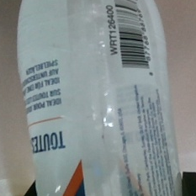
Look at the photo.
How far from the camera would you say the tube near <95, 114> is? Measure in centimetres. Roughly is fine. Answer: Around 11 centimetres.
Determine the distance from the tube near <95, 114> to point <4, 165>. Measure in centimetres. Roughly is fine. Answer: They're about 35 centimetres apart.
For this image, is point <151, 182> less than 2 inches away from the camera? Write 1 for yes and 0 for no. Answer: 0
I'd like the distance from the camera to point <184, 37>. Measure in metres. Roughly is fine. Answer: It's roughly 0.27 metres from the lens.
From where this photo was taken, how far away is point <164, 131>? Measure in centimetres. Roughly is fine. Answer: That's 13 centimetres.
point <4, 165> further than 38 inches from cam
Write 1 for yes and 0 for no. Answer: 0
